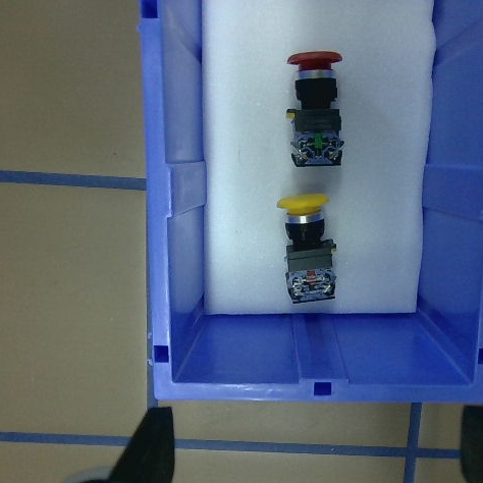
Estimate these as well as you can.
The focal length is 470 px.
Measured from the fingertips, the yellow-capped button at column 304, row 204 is 20.0 cm away.
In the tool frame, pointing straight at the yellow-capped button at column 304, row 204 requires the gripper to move up.
